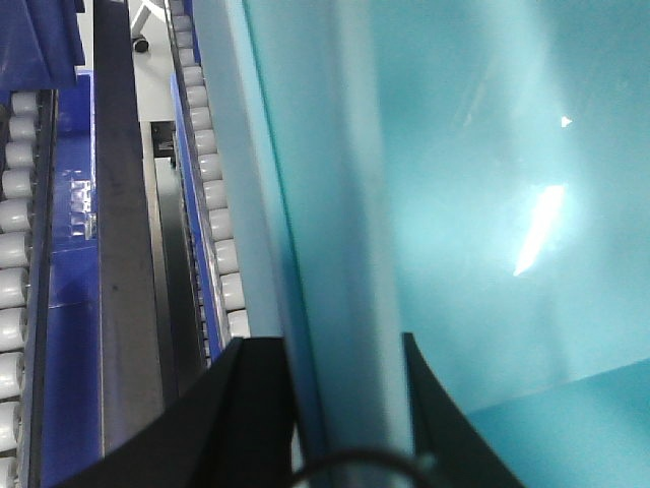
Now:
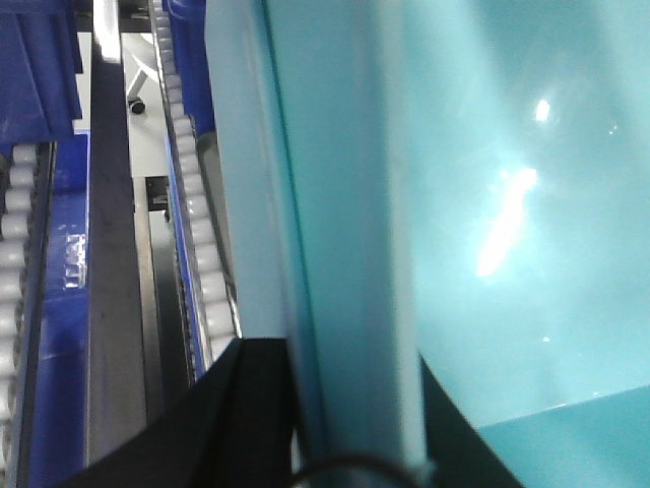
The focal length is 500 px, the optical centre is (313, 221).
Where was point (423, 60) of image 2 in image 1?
out of view
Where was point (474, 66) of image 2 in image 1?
out of view
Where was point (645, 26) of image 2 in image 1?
out of view
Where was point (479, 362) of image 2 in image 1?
[491, 285]
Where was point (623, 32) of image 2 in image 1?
out of view
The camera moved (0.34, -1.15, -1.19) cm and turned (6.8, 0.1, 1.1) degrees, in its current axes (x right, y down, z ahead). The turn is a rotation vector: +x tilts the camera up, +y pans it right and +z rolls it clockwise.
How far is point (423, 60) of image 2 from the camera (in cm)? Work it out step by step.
In image 1: out of view, so can't triangulate
Depth ≈ 23.0 cm
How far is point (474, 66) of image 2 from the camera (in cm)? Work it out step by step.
In image 1: out of view, so can't triangulate
Depth ≈ 22.3 cm
